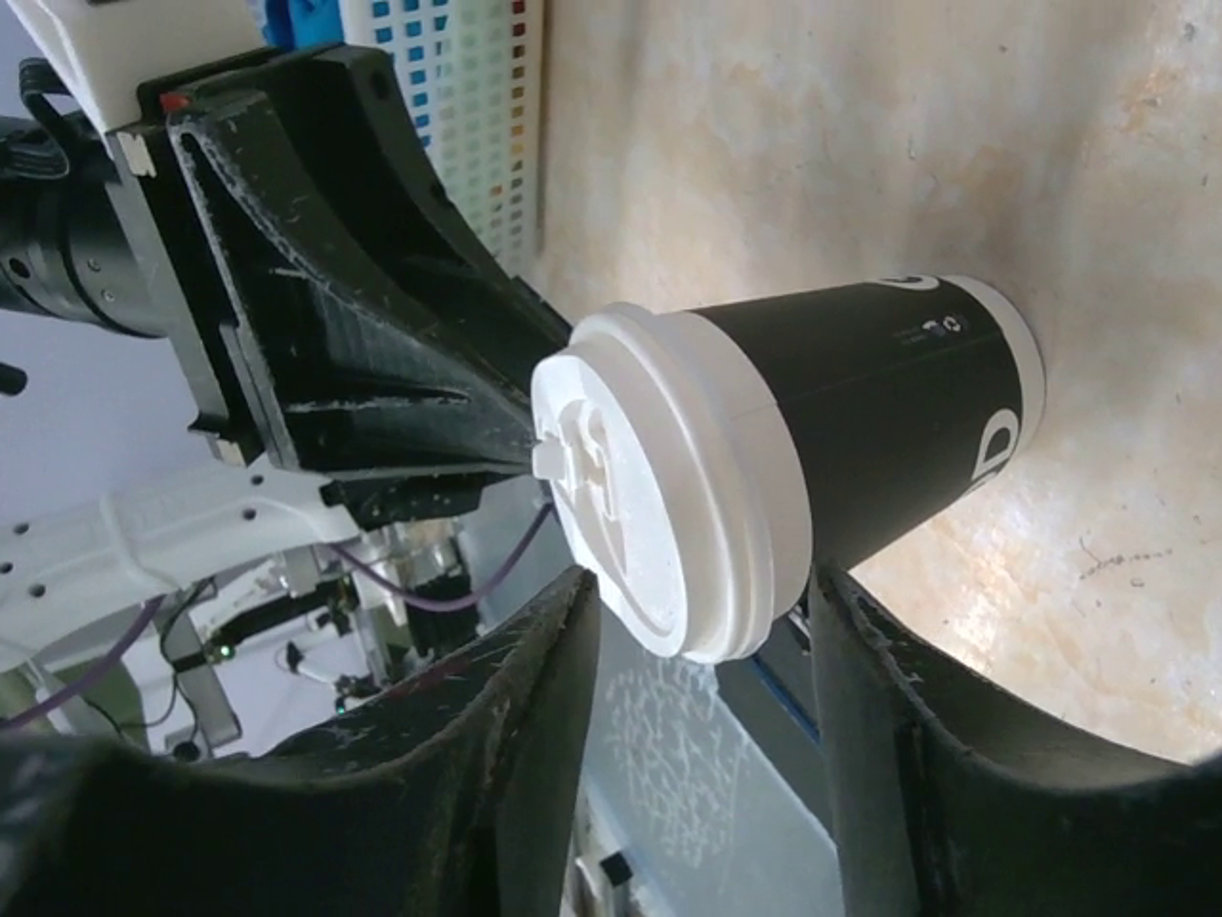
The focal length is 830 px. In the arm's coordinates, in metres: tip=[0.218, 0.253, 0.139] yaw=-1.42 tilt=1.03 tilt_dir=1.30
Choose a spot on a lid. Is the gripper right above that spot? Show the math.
Lid: pixel (652, 480)
Where the gripper would land: (1124, 410)
Gap right in the picture ~ -0.025 m
Gap up in the picture ~ 0.007 m (as if seen from straight overhead; perspective puts the point's pixel below the landing spot)
Picture right, in the arm's axes = (cos(yaw), sin(yaw)) = (cos(-1.42), sin(-1.42)) = (0.150, -0.989)
Picture up, in the arm's axes = (-sin(yaw), cos(yaw)) = (0.989, 0.150)
Move = gap right * picture right + gap up * picture up = -0.025 * (0.150, -0.989) + 0.007 * (0.989, 0.150) = (0.003, 0.026) m
Target = tip + move = (0.218, 0.253) + (0.003, 0.026) = (0.221, 0.279) m
Distance to move = sqrt(0.003**2 + 0.026**2) = 0.026 m
Lined up (within 0.02 m)? 0.026 >= 0.02, so no
